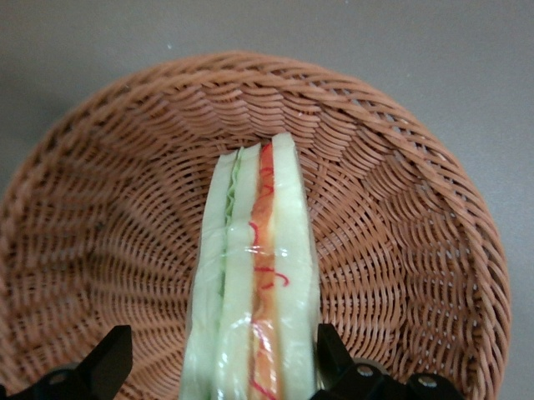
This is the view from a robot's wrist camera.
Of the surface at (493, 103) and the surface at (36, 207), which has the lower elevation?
surface at (493, 103)
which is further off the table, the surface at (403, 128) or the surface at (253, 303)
surface at (253, 303)
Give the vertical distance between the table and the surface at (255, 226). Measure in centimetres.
7.3
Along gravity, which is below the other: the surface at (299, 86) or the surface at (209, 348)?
surface at (299, 86)
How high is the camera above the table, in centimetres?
22.0
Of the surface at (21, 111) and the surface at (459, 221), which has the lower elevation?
surface at (21, 111)
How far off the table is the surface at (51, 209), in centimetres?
4.2
